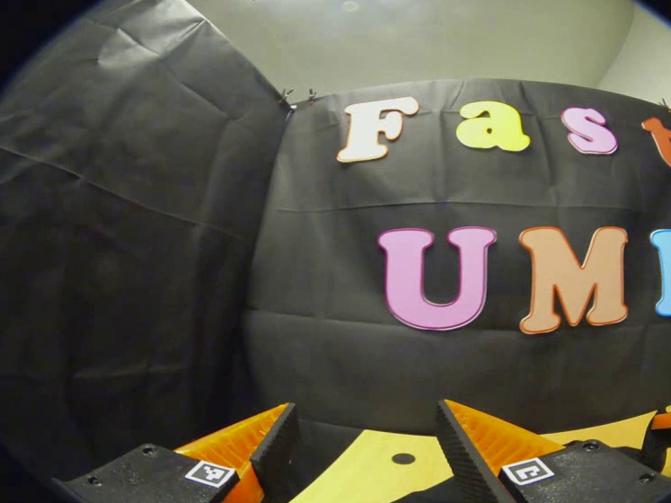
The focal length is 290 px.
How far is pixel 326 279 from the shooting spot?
0.838 meters

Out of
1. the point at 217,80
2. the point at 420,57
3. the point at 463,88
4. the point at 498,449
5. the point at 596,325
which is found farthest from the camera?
the point at 420,57

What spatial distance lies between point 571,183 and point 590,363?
1.908 ft

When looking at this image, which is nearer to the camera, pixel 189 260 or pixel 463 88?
pixel 189 260

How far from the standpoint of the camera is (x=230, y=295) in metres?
0.805

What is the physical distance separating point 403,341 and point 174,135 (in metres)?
0.856

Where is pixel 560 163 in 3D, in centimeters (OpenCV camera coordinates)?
(66.4, -32.2, 61.8)

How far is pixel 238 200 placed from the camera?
86.1cm

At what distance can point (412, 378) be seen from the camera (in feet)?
2.149

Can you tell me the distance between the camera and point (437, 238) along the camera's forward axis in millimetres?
735

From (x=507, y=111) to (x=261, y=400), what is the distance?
1385mm

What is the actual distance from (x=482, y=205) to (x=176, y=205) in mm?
800

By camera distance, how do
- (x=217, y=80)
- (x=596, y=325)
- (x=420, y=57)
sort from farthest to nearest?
(x=420, y=57) → (x=217, y=80) → (x=596, y=325)

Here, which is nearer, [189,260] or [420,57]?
[189,260]

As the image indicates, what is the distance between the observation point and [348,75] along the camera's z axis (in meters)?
1.870

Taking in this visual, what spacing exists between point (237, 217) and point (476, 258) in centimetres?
71.0

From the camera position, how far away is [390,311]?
2.406ft

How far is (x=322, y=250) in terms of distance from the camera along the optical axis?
2.870 feet

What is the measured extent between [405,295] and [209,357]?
57.3 centimetres

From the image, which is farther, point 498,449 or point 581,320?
point 581,320

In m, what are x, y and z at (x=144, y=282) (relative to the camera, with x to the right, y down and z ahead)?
(-0.419, 0.067, 0.513)

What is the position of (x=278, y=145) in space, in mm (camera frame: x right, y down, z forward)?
(-244, -503, 1097)

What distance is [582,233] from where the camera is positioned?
0.547m
